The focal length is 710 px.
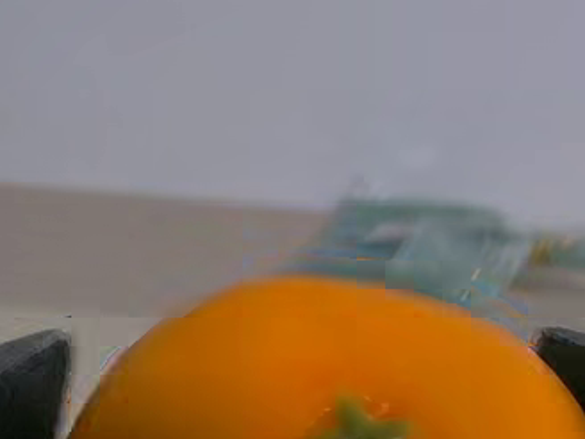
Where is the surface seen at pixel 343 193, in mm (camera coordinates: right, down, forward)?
(40, -20, 574)

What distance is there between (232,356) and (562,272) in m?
0.461

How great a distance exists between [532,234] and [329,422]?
551 millimetres

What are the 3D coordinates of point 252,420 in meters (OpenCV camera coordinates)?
(-0.004, 0.020, 0.068)

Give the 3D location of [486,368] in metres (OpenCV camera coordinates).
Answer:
(0.021, 0.016, 0.077)

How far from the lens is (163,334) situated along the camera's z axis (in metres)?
0.083

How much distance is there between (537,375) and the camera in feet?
0.263

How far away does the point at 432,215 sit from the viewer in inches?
20.78

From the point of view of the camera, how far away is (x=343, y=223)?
0.522 m

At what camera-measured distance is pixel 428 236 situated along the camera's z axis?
491 mm

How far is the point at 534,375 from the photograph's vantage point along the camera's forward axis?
0.080 m

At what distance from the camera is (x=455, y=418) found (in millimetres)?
71

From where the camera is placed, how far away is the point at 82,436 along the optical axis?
2.88 inches

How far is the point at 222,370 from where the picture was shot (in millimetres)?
73
